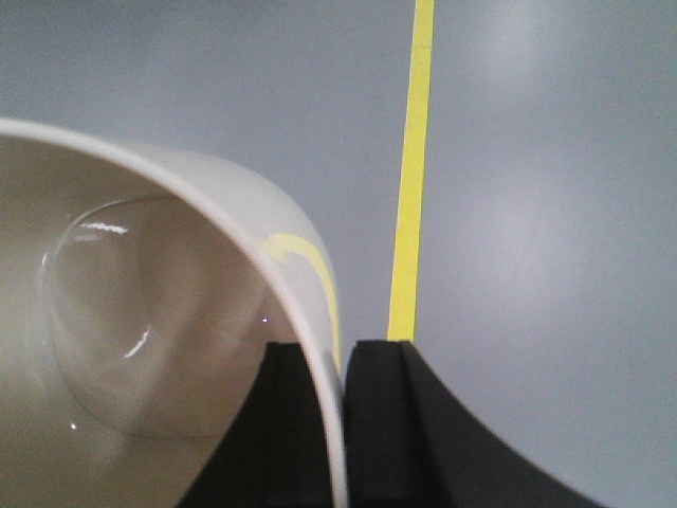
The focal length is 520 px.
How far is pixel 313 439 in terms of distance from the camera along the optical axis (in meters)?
0.081

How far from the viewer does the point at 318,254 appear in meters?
0.142

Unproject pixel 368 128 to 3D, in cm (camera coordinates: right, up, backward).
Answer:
(8.1, 28.6, -138.3)

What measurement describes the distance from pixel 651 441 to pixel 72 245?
1102 millimetres

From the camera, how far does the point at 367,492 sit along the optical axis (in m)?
0.074

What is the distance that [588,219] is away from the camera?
3.988ft

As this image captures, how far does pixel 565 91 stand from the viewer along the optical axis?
1414 mm

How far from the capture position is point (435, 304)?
1132 mm

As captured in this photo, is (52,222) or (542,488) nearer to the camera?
(542,488)

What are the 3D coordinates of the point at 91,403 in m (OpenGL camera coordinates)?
(-0.084, -0.057, -0.180)

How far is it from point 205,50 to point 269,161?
0.478m

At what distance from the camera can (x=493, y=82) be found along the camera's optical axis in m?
1.444

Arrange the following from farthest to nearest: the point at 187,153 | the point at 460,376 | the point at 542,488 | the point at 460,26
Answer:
1. the point at 460,26
2. the point at 460,376
3. the point at 187,153
4. the point at 542,488

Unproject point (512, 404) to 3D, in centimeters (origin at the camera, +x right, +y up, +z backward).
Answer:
(33.8, -32.6, -101.9)

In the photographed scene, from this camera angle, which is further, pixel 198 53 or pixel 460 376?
pixel 198 53

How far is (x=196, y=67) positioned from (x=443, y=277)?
950 mm

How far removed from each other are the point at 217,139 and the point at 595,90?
1.016 meters

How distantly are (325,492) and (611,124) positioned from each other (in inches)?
58.80

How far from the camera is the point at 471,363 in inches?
41.89

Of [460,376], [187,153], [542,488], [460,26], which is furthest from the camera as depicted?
[460,26]

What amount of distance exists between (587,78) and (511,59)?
0.208 meters

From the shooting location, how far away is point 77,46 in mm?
1615

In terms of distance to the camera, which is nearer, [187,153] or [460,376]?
[187,153]
